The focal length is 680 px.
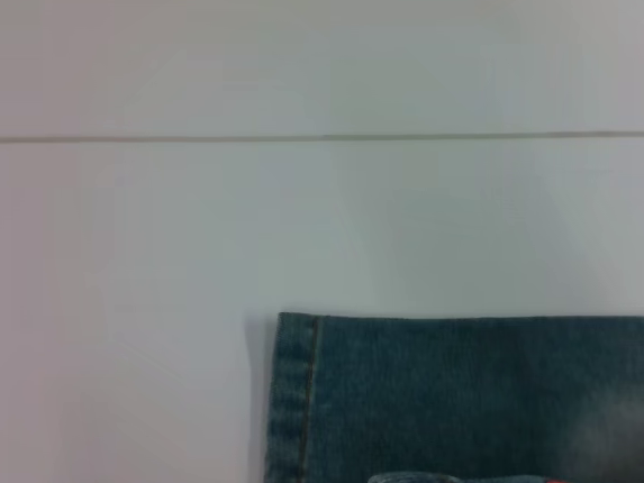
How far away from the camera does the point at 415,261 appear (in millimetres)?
340

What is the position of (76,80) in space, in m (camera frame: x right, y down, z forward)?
(-0.128, -0.084, 0.361)

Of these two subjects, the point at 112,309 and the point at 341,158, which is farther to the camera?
the point at 341,158

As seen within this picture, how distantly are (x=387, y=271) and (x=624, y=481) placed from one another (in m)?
0.137

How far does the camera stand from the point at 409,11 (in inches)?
17.99

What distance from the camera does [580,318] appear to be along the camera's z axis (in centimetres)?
34.1

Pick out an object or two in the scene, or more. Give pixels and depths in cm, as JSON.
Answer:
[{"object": "hem", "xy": [297, 409], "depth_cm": 28.6}]

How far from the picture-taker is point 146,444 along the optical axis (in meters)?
0.263

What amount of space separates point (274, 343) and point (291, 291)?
0.091 feet

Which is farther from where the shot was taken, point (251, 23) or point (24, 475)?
point (251, 23)

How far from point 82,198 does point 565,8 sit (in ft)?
1.214

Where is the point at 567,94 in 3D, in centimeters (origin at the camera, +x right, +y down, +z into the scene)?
(15.7, -9.4, 44.3)

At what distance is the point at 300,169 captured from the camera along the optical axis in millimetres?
360

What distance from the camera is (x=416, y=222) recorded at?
355 mm

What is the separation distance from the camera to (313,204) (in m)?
0.348

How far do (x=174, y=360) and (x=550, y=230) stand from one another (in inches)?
8.30

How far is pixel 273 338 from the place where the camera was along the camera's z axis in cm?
30.0

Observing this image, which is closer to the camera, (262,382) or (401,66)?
(262,382)
